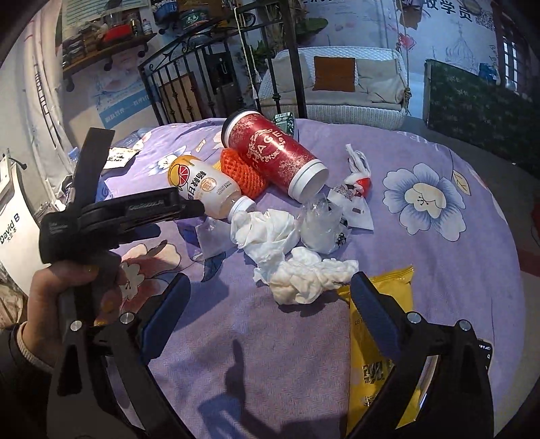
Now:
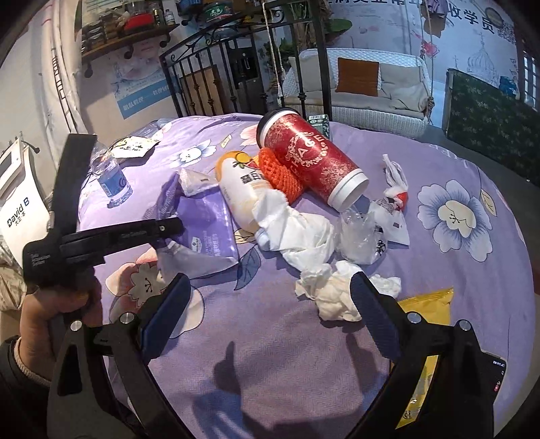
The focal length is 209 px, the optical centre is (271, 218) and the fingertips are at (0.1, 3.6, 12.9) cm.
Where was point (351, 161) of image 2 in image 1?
[309, 153]
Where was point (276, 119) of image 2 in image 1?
[237, 119]
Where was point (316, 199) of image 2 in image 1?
[278, 193]
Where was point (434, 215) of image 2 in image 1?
[400, 199]
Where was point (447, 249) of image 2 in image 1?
[415, 231]
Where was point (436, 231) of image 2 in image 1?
[403, 214]
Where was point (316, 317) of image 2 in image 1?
[273, 302]
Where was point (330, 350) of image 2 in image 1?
[287, 333]
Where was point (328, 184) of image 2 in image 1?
[286, 176]
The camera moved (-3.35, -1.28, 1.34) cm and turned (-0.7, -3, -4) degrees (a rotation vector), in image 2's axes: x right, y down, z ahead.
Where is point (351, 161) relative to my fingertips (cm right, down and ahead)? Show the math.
Match in image 1: (309, 153)
Lens distortion: too large to triangulate
Depth: about 24.6 cm
Right of the camera: about 10.3 cm
Down from the camera: about -7.3 cm
Offset = (right, down, depth) - fingertips = (10.3, -7.3, 24.6) - (0.1, 3.6, 12.9) = (10.2, -10.9, 11.7) cm
Between the fingers? no
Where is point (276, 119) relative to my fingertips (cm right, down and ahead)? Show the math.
Match in image 1: (237, 119)
Lens distortion: too large to triangulate
Depth: about 28.2 cm
Right of the camera: about 0.8 cm
Down from the camera: about -14.7 cm
Offset = (right, down, depth) - fingertips = (0.8, -14.7, 28.2) - (0.1, 3.6, 12.9) = (0.7, -18.3, 15.3) cm
Between the fingers? no
